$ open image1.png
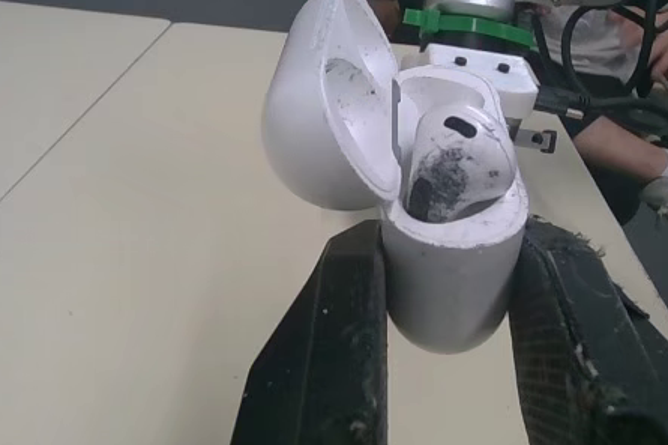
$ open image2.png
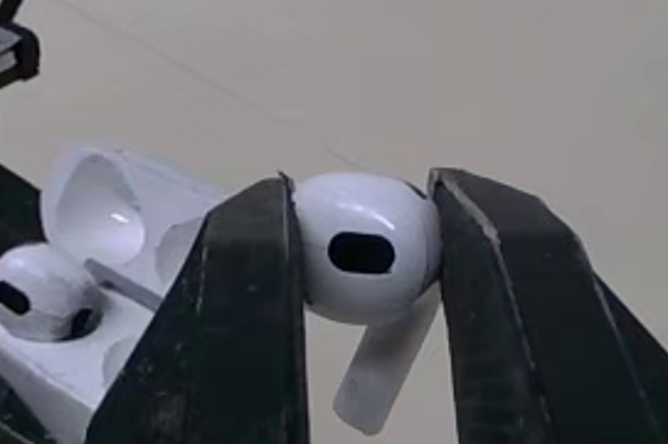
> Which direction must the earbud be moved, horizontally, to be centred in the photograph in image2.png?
right
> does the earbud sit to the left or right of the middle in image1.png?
right
